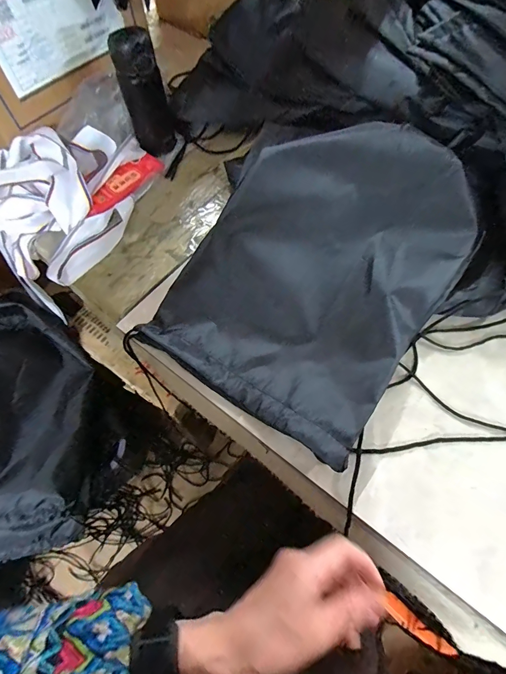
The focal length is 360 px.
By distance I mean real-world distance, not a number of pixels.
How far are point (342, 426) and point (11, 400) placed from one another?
2.102ft

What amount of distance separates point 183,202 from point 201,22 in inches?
19.06

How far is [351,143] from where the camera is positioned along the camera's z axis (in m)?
0.434

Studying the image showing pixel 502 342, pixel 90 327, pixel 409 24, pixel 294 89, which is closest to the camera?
pixel 502 342

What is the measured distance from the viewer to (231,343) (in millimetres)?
419

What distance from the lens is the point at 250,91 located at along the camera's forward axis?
63.0cm

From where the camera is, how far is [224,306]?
1.411ft

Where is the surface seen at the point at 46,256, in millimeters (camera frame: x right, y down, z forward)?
(-299, -116, 520)

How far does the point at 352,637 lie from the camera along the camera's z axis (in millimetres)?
276

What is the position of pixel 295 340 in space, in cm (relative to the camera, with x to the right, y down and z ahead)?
(4.9, 0.4, 41.6)

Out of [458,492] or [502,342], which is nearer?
[458,492]

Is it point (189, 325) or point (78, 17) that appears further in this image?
point (78, 17)

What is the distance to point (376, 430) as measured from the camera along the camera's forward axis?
14.69 inches

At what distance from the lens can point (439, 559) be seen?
1.062ft

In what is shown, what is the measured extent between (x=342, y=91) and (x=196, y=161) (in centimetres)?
24.7

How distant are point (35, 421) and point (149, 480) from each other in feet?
1.380

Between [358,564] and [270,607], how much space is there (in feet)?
0.255

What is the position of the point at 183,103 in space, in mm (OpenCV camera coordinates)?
(-121, -409, 628)

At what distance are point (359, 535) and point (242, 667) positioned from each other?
0.217 m

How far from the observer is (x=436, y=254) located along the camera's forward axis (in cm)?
42.2

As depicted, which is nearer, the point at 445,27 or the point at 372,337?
the point at 372,337

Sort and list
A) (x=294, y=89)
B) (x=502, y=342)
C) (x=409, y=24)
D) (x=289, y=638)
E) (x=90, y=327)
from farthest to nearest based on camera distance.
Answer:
(x=90, y=327), (x=294, y=89), (x=409, y=24), (x=502, y=342), (x=289, y=638)

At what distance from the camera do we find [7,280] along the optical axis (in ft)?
3.961
